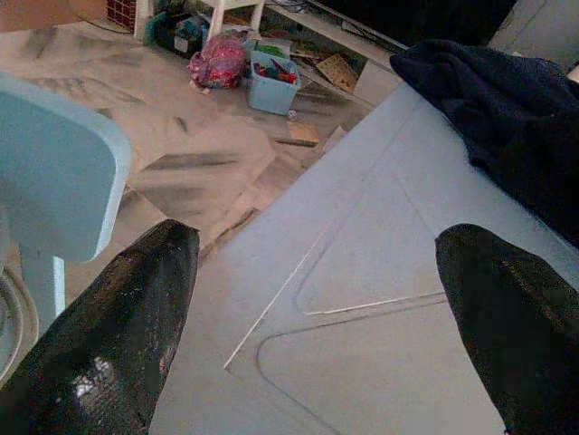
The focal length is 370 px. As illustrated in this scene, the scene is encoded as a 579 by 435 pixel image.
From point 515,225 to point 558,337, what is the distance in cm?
21.1

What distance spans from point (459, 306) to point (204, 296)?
0.078 meters

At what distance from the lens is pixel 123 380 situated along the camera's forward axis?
0.060 metres

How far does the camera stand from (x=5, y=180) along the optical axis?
14.87 inches

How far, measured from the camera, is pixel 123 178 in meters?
0.370

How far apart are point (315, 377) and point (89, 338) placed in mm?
79

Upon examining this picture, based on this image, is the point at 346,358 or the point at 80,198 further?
the point at 80,198

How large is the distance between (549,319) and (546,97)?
339 millimetres

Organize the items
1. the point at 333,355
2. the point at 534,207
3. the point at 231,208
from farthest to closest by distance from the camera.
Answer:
the point at 231,208, the point at 534,207, the point at 333,355

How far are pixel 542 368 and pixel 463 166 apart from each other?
0.790 feet

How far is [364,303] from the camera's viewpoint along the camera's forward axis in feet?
0.477

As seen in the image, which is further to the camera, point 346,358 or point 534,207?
point 534,207

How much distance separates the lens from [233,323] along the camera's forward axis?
0.392ft

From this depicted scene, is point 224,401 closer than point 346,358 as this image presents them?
Yes

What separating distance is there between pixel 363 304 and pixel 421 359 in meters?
0.029

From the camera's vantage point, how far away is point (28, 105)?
1.103 feet

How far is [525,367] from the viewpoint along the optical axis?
6.7 centimetres

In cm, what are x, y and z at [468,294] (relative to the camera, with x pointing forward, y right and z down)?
(8.5, 4.2, 1.9)

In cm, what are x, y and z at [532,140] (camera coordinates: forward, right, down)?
(28.0, 18.8, -5.7)

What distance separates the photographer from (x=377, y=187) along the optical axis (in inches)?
8.34

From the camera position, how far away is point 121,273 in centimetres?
6.9

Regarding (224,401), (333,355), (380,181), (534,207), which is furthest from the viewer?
(534,207)

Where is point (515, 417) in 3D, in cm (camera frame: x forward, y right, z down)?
(7.0, 4.3, 3.9)
